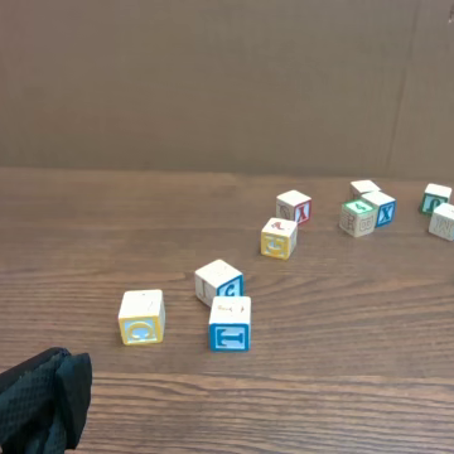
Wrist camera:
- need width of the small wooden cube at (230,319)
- About 0.030 m across.
